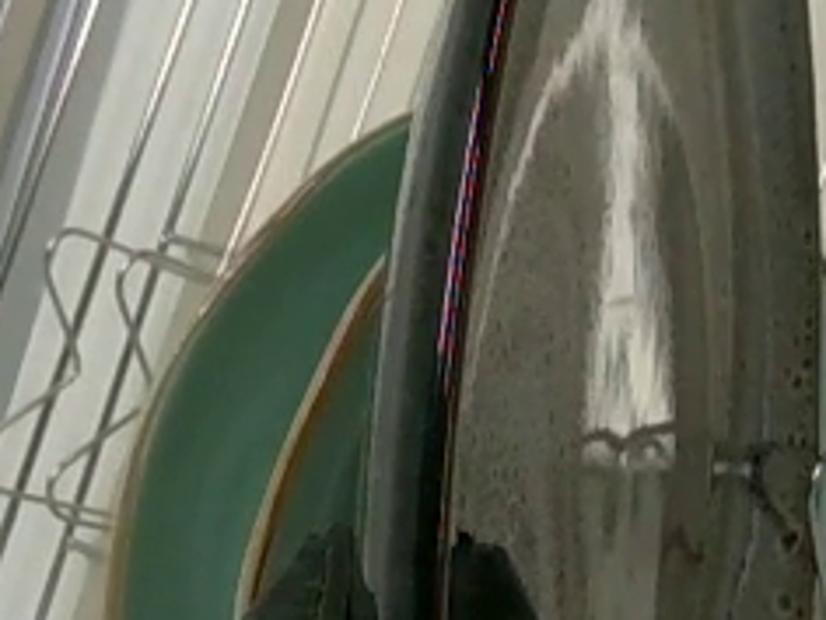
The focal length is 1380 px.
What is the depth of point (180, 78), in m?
0.519
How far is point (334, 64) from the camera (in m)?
0.497
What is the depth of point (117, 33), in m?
0.551
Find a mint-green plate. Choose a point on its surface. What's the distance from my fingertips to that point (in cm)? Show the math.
Where the fingertips would meet: at (416, 582), depth ≈ 14.9 cm
Mint-green plate: at (243, 373), depth ≈ 24.9 cm
Forward = object depth − fingertip depth = 24.9 − 14.9 = 10.0 cm
Right of the fingertips ≈ -3.6 cm
Down from the fingertips ≈ -2.5 cm
Straight-line distance = √(forward² + right² + down²) = √(10.0² + (-3.6)² + (-2.5)²) = 10.9 cm
